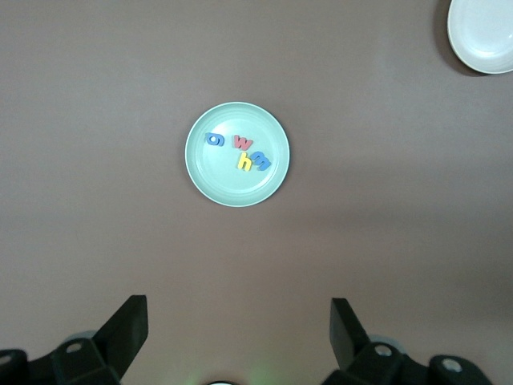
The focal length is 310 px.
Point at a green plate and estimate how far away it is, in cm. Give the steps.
Location: (224, 183)
Endpoints: (184, 154), (289, 154)
Size in pixels = 289 − 184 = 105 px
Real size ≈ 20.0 cm
Depth = focal length × real size ÷ size in pixels = 310 × 20.0 ÷ 105 = 59.0 cm
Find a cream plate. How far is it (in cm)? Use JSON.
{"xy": [480, 36], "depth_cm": 58.6}
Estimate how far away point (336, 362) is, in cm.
71.6
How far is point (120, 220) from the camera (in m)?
0.637
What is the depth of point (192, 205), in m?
0.636
